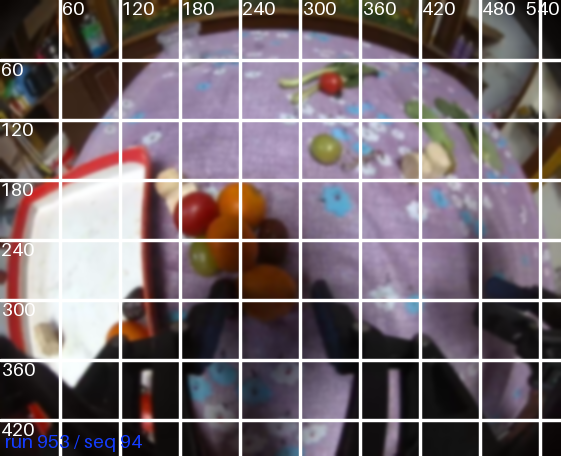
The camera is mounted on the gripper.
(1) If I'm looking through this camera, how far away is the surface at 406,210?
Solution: 16.9 centimetres or so.
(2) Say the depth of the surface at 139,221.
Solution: Its depth is about 16.1 centimetres.
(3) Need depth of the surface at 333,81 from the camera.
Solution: Close to 21.9 centimetres.
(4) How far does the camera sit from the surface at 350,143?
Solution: Close to 20.0 centimetres.
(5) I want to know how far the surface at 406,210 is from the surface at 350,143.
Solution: Around 8.8 centimetres.
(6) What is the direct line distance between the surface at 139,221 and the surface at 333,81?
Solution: Looks like 27.0 centimetres.
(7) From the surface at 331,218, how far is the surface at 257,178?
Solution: That's roughly 7.0 centimetres.
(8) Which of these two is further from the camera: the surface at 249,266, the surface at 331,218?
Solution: It would be the surface at 331,218.
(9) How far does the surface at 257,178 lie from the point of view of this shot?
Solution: Depth: 18.1 centimetres.
